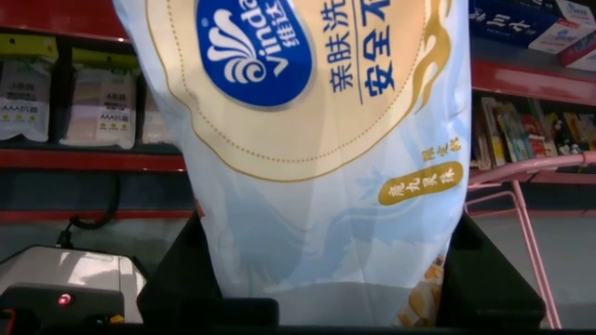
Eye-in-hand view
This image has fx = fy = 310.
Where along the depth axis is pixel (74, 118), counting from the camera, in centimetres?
62.4
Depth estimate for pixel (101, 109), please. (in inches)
25.1
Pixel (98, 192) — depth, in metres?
0.967
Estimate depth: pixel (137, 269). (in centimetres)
88.9
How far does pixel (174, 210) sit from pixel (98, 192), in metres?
0.239
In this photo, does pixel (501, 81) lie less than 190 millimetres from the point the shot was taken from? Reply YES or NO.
NO
